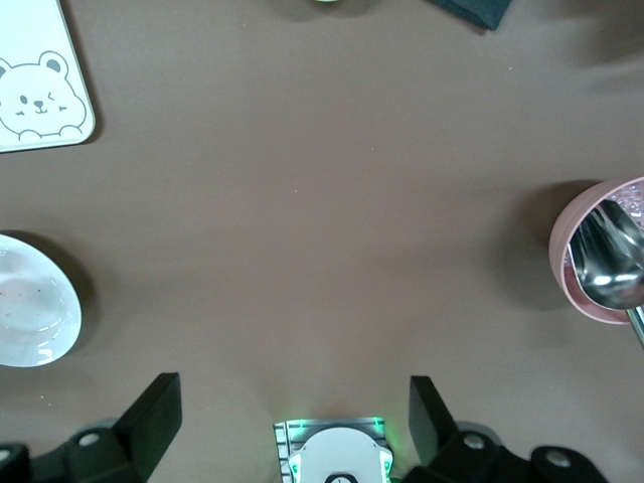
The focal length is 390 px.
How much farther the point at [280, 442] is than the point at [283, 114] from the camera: 200 mm.
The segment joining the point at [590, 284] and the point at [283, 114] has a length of 454 mm.
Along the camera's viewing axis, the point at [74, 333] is 588 mm out.
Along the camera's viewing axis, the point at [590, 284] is 501 mm out.
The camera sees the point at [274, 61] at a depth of 478 mm.
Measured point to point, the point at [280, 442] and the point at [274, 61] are 625 mm apart.
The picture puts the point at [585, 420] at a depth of 675 mm.
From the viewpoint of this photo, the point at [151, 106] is 497 mm away.
